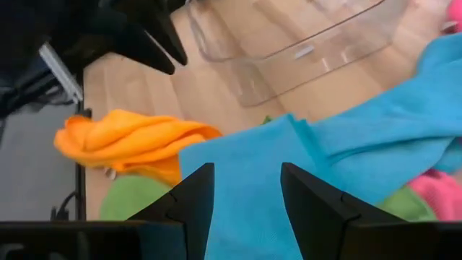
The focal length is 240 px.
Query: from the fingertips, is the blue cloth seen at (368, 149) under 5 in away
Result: No
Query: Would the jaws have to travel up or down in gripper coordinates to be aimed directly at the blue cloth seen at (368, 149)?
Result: Down
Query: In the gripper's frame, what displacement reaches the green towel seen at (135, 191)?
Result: Left 4.5 in, then down 3.9 in, then forward 5.0 in
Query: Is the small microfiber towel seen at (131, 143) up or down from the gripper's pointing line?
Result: Down
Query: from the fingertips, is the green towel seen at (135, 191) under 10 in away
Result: Yes
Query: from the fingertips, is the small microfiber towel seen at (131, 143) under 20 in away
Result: Yes
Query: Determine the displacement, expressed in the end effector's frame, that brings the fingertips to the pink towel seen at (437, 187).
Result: Right 6.3 in, then down 2.1 in, then forward 2.6 in
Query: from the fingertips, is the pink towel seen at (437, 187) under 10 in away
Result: Yes
